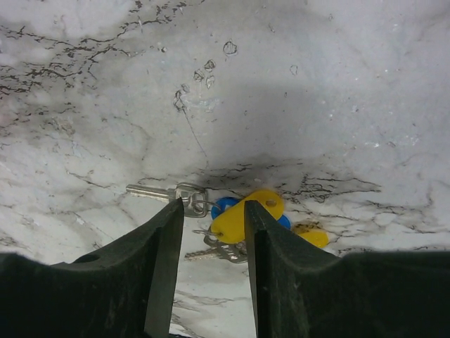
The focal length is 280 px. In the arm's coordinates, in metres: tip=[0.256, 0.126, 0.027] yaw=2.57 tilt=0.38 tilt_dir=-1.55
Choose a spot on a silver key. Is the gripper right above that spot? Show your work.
Silver key: at (193, 193)
Going straight down, the gripper lands at: (219, 188)
Offset right in the image ≈ -0.016 m
Offset up in the image ≈ -0.007 m
Image right, in the arm's axes = (cos(yaw), sin(yaw)) = (cos(2.57), sin(2.57)) = (-0.841, 0.541)
Image up, in the arm's axes = (-sin(yaw), cos(yaw)) = (-0.541, -0.841)
Move = offset right * image right + offset up * image up = -0.016 * (-0.841, 0.541) + (-0.007) * (-0.541, -0.841) = (0.017, -0.003) m
New position = tip + move = (0.256, 0.126) + (0.017, -0.003) = (0.273, 0.123) m
Length of the move = sqrt(0.017^2 + (-0.003)^2) = 0.017 m
Lined up (within 0.02 m)? 0.017 < 0.02, so yes
